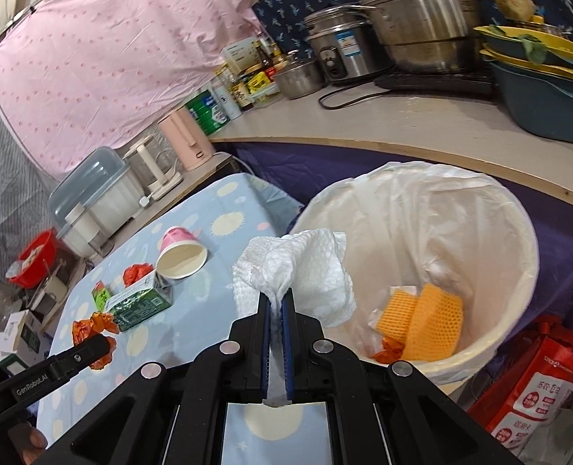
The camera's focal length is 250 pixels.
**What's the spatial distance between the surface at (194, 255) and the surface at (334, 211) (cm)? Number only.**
21.4

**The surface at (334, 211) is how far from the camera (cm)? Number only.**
30.8

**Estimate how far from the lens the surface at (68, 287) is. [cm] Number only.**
71.4

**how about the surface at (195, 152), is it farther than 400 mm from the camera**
Yes

